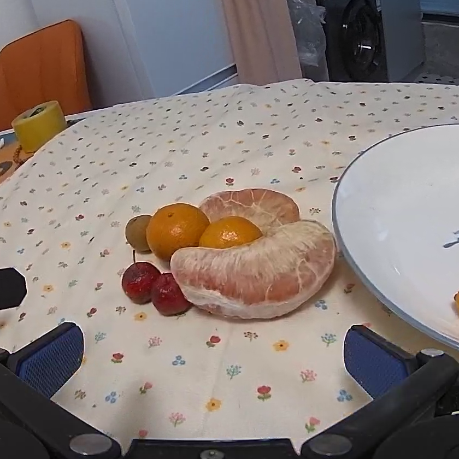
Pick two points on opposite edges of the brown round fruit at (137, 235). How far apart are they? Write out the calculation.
Physical span: about 2.5 cm
Edges: (137, 251), (138, 215)
Span in pixels = sqrt((138 - 137)^2 + (251 - 215)^2) = 36 px
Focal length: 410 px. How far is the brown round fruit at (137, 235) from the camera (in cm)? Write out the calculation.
Depth = focal length * physical span / span in pixels = 410 * 2.5 / 36 = 28.5 cm
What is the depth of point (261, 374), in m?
0.19
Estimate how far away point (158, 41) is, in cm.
98.6
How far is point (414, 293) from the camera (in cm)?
19.4
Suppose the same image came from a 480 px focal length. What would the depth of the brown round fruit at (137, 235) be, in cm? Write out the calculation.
Depth = focal length * physical span / span in pixels = 480 * 2.5 / 36 = 33.3 cm
